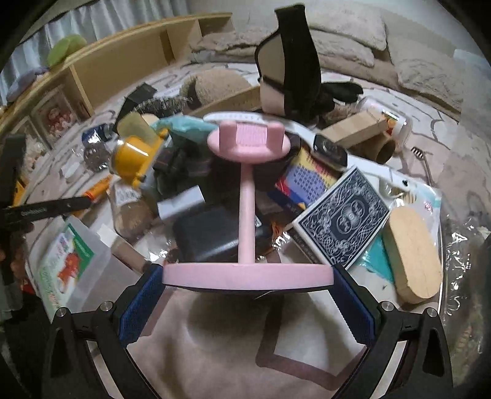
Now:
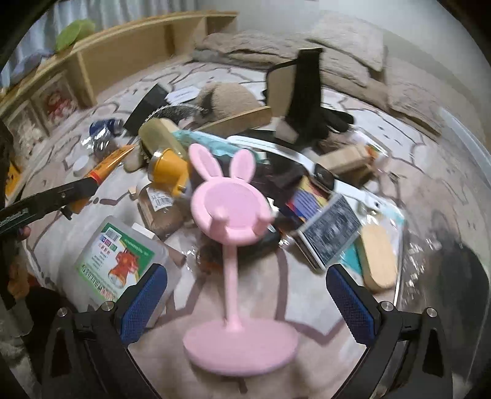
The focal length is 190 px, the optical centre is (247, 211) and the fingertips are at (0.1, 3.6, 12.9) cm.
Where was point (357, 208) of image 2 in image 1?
[380, 188]
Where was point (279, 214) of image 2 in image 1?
[269, 202]
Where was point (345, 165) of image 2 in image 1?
[356, 135]
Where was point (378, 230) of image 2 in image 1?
[411, 217]
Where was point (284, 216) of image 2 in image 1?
[276, 204]
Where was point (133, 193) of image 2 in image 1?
[109, 194]
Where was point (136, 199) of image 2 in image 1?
[111, 199]
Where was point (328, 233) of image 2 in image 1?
[342, 223]
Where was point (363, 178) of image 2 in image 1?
[381, 152]
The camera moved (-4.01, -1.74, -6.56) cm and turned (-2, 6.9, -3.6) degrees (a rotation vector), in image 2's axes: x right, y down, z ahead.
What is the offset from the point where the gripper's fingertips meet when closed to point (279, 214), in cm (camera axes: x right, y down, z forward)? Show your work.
Same point in image 1: (269, 202)
Lens distortion: small
Corrected for the turn = (269, 202) rotated by (2, -6.9, 3.6) degrees = (247, 196)
Shift in x = 247 - 279 = -32 px
Pixels from centre = 247 - 247 = 0 px
Depth = (focal length × move right - pixels from centre × move ahead) / shift = (190 × (-4.01) - 0 × (-6.56)) / (-32) = (-761.9 - 0) / (-32) = -761.9 / (-32) = 23.8 cm
Right of the camera = (x - centre x) × depth / focal length = (279 - 247) × 23.8 / 190 = 4.0 cm
Down from the camera = (y - centre y) × depth / focal length = (214 - 211) × 23.8 / 190 = 0.4 cm
From the fingertips = (right, down, depth) - fingertips = (4.0, 0.4, 23.8) - (0.1, 3.6, 12.9) = (3.9, -3.2, 10.9) cm
Would closing now pinch that exact spot? no
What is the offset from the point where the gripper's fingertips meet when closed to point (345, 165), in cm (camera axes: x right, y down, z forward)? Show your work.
Same point in image 1: (356, 135)
Lens distortion: too large to triangulate
Depth by eye ≈ 25.7 cm
Right of the camera ≈ 15.1 cm
Down from the camera ≈ -7.1 cm
From the fingertips = (right, down, depth) - fingertips = (15.1, -7.1, 25.7) - (0.1, 3.6, 12.9) = (15.0, -10.7, 12.8) cm
Would closing now pinch that exact spot? no
